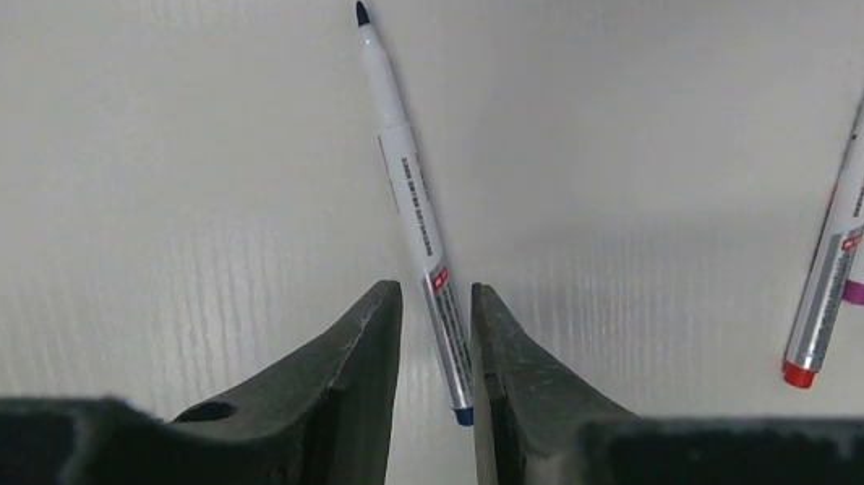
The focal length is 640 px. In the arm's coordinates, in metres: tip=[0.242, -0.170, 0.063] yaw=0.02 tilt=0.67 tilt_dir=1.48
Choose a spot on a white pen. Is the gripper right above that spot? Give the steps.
White pen: at (394, 132)
Spot straight below the gripper: (452, 248)
Gap right in the picture ≈ -0.016 m
Gap up in the picture ≈ 0.037 m
Picture right, in the arm's axes = (cos(yaw), sin(yaw)) = (cos(0.02), sin(0.02)) = (1.000, 0.020)
Picture up, in the arm's axes = (-sin(yaw), cos(yaw)) = (-0.020, 1.000)
Move = gap right × picture right + gap up × picture up = -0.016 × (1.000, 0.020) + 0.037 × (-0.020, 1.000) = (-0.017, 0.037) m
Target = tip + move = (0.242, -0.170) + (-0.017, 0.037) = (0.225, -0.133) m
Length of the move = √((-0.017)² + 0.037²) = 0.041 m
Lined up (within 0.02 m)? 0.041 ≥ 0.02, so no
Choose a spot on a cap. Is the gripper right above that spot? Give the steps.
Cap: at (795, 375)
Spot straight below the gripper: (452, 248)
Gap right in the picture ≈ 0.114 m
Gap up in the picture ≈ -0.044 m
Picture right, in the arm's axes = (cos(yaw), sin(yaw)) = (cos(0.02), sin(0.02)) = (1.000, 0.020)
Picture up, in the arm's axes = (-sin(yaw), cos(yaw)) = (-0.020, 1.000)
Move = gap right × picture right + gap up × picture up = 0.114 × (1.000, 0.020) + (-0.044) × (-0.020, 1.000) = (0.115, -0.042) m
Target = tip + move = (0.242, -0.170) + (0.115, -0.042) = (0.357, -0.212) m
Length of the move = √(0.115² + (-0.042)²) = 0.122 m
Lined up (within 0.02 m)? 0.122 ≥ 0.02, so no
